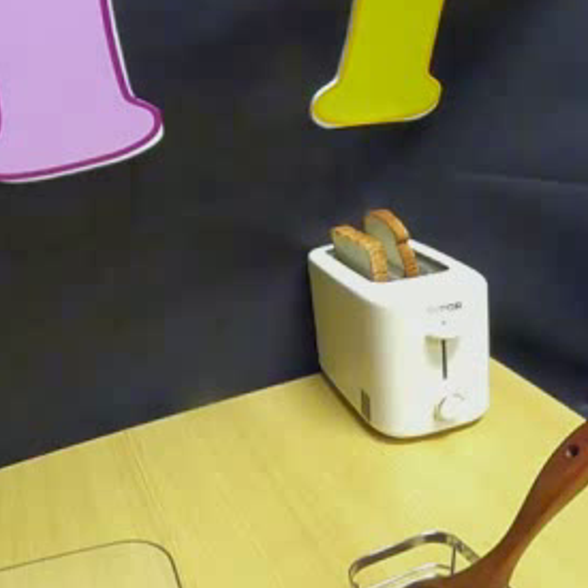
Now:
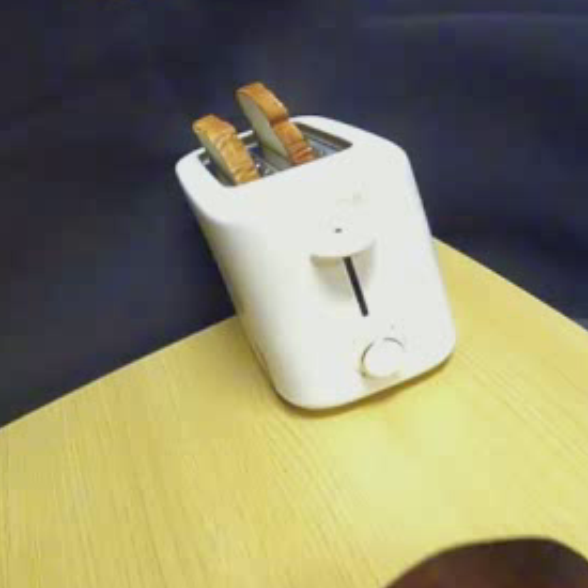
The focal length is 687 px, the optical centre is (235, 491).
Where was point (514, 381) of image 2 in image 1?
[527, 435]
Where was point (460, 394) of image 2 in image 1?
[491, 439]
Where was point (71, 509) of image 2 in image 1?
[212, 485]
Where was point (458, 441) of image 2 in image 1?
[490, 463]
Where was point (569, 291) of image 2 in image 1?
[552, 388]
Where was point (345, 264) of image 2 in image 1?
[443, 344]
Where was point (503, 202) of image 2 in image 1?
[513, 319]
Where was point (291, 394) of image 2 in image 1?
[381, 425]
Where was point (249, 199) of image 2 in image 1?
[388, 292]
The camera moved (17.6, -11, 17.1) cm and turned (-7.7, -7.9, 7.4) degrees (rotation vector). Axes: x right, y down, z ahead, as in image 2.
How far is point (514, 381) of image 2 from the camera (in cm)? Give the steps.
In image 1: (527, 435)
Lens distortion: too large to triangulate
Depth: about 40.4 cm
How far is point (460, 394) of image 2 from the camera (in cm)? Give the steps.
In image 1: (491, 439)
Lens distortion: too large to triangulate
Depth: about 41.5 cm
